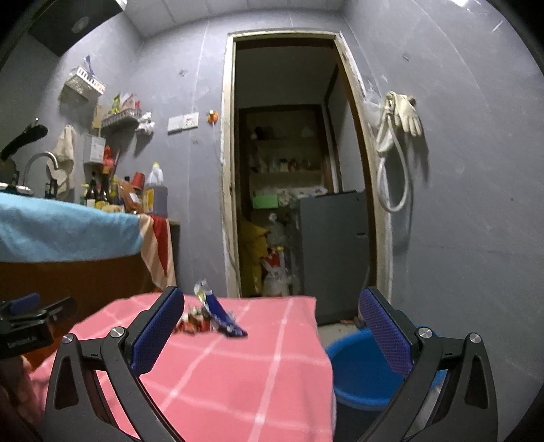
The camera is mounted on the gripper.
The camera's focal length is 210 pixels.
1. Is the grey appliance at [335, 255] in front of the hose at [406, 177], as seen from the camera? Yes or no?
No.
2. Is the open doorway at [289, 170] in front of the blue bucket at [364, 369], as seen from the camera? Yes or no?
No.
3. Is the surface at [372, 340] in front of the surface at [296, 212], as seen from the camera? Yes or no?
Yes.
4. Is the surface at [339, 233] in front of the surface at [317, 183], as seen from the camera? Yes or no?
Yes.
